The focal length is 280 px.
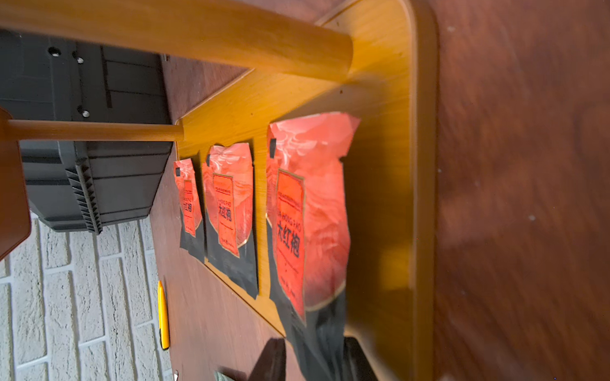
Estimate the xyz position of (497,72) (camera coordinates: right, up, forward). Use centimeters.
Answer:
(4.6, 2.6, 6.5)

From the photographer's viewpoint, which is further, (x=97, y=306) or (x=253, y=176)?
(x=97, y=306)

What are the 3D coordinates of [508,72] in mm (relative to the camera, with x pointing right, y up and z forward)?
(47, 25, 63)

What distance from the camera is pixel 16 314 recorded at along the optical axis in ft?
1.790

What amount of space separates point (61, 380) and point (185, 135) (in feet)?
1.981

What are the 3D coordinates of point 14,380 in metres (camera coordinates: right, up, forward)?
(-0.536, -0.330, 0.518)

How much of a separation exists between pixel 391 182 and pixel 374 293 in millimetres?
36

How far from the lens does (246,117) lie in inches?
6.24

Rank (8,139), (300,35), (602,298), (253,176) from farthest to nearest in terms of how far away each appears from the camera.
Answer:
(8,139)
(253,176)
(300,35)
(602,298)

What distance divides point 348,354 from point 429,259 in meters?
0.038

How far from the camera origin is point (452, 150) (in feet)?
0.244

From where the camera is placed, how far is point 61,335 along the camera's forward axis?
569mm

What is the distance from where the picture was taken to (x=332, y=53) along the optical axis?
0.083 metres

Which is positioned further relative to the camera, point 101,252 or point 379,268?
point 101,252

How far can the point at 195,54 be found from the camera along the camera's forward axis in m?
0.067

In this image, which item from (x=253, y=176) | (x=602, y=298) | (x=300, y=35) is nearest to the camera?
(x=602, y=298)

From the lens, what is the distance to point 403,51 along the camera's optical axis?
7.4 cm

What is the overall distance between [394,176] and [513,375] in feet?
0.183

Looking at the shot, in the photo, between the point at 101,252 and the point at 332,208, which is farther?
the point at 101,252

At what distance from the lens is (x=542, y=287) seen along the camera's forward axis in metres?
0.061

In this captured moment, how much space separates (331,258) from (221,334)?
0.223 metres

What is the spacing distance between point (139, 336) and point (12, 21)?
74.8 centimetres

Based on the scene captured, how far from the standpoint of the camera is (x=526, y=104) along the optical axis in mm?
61
